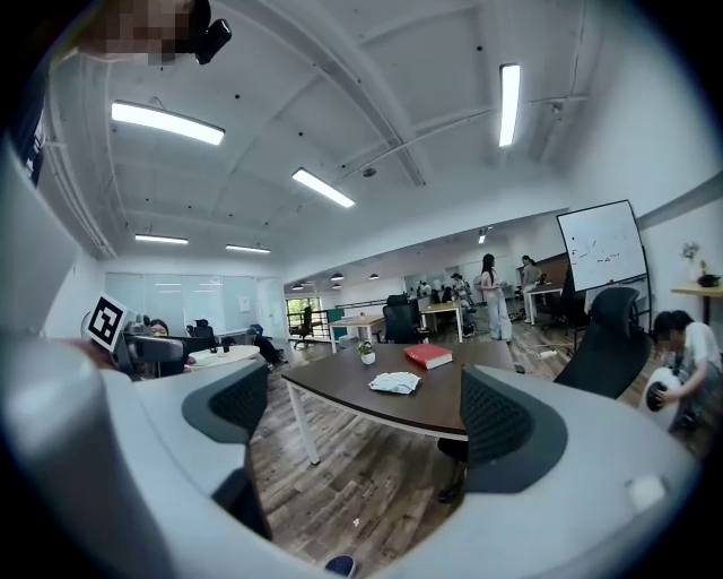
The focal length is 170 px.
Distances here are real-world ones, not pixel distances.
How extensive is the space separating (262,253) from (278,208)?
232.7 centimetres

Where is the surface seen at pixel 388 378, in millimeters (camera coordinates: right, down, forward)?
(122, 434, 712)

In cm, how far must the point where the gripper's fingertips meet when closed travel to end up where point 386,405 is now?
61.3

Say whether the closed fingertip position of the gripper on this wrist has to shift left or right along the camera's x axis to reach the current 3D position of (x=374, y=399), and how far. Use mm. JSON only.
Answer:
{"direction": "right", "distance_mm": 61}

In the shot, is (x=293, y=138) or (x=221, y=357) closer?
(x=221, y=357)

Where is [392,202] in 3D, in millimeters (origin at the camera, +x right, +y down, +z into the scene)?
(736, -1872, 3774)

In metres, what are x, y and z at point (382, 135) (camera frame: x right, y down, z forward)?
(0.319, -2.220, 2.095)

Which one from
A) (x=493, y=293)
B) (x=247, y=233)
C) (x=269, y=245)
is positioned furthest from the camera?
(x=269, y=245)

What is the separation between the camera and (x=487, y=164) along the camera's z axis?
2.582 metres

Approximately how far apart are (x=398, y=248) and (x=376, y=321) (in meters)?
1.686

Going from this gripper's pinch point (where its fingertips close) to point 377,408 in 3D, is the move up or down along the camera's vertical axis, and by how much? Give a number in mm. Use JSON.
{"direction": "down", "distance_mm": 410}

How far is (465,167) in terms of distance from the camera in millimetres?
2837

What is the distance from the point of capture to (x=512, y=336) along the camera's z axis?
256.7 centimetres

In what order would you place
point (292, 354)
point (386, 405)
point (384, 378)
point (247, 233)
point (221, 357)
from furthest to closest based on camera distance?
point (247, 233), point (292, 354), point (221, 357), point (384, 378), point (386, 405)

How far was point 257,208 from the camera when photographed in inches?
151.18

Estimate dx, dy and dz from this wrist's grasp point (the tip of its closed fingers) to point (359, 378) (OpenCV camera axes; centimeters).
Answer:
(0.0, 45.5, 73.2)

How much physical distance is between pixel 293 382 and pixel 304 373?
99 millimetres

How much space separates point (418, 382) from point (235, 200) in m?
4.836

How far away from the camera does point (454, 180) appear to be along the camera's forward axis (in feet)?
9.806

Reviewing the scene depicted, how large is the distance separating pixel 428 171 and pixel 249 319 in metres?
6.450

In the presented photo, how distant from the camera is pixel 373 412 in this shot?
0.536 meters

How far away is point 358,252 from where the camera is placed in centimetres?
427.0

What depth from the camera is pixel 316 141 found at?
2.286 m

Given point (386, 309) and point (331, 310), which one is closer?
point (386, 309)

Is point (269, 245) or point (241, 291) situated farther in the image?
point (269, 245)

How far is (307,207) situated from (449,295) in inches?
173.91

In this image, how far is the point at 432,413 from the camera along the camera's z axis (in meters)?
0.456
